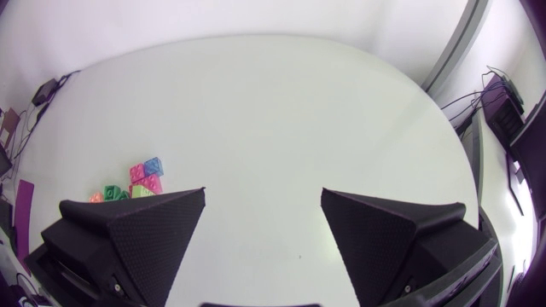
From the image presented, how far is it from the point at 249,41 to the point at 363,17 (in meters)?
0.398

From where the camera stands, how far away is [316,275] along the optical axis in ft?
0.795

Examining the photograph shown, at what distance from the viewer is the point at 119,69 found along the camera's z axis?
505 mm

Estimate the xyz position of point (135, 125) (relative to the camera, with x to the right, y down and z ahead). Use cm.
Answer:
(-30.5, -4.2, 38.0)

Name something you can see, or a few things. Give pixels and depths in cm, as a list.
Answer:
- bricks (136, 176): 29.8 cm

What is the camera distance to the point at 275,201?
0.306 meters

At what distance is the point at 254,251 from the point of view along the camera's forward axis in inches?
10.41

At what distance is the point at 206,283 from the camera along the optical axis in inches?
9.15

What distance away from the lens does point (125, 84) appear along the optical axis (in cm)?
45.8

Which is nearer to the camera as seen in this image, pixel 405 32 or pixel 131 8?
pixel 131 8

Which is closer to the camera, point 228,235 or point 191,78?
point 228,235

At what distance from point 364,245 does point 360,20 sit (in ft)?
2.266

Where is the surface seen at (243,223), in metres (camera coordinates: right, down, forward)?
(-0.035, 0.125, 0.287)

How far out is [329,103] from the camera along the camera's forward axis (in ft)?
1.360

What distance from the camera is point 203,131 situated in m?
0.372

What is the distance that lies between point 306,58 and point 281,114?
0.740 ft

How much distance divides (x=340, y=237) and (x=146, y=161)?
1.137 feet

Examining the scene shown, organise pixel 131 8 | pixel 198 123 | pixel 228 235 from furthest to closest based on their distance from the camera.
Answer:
pixel 131 8, pixel 198 123, pixel 228 235
